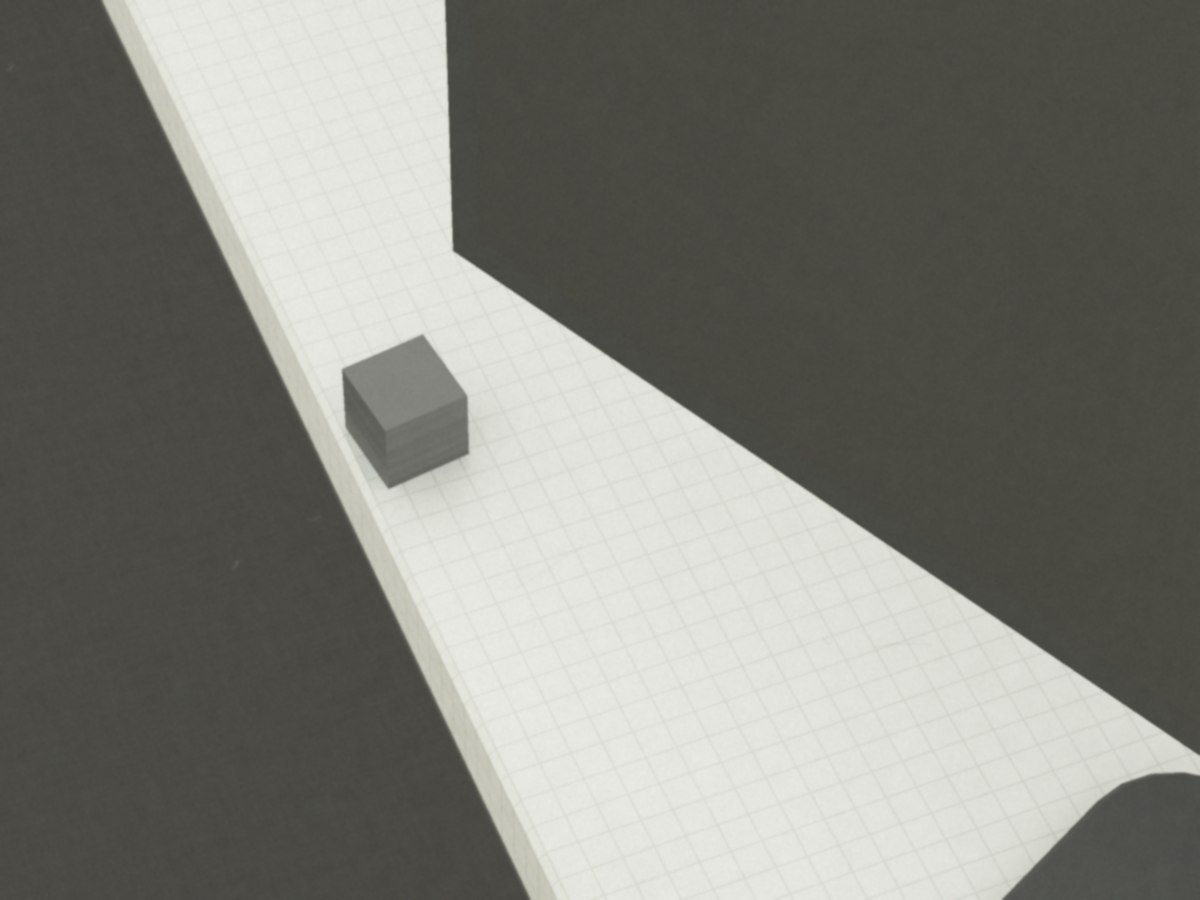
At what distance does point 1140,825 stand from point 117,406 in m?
1.073

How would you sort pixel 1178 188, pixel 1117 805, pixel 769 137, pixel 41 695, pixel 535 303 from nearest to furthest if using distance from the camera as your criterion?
1. pixel 1178 188
2. pixel 769 137
3. pixel 535 303
4. pixel 1117 805
5. pixel 41 695

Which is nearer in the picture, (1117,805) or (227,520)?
(1117,805)

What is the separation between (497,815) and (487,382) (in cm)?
12.4

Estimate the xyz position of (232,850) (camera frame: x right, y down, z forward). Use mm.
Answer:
(-164, 178, 1815)

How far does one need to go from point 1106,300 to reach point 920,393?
0.069m

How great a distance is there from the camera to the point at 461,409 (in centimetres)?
103.9

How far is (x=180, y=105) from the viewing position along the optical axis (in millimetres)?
1134

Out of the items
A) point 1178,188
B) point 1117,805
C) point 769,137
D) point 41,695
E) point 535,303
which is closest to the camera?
point 1178,188

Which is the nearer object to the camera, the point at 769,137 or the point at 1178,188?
the point at 1178,188

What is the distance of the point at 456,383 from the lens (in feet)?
3.409

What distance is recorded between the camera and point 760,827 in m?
0.983

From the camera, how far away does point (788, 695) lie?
100.7 centimetres

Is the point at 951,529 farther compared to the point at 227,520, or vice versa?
the point at 227,520

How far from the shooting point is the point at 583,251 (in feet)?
2.826

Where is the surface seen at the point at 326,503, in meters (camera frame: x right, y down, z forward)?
(-0.130, 0.025, 1.939)

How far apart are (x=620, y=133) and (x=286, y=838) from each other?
1.033 metres

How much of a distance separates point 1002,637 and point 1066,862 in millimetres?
75

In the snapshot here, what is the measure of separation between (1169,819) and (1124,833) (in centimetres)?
1.2

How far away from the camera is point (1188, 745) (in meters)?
0.817

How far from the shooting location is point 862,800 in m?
0.988

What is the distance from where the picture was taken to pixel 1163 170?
28.01 inches

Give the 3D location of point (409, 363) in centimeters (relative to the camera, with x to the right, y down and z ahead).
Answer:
(-4.9, -2.2, 104.3)
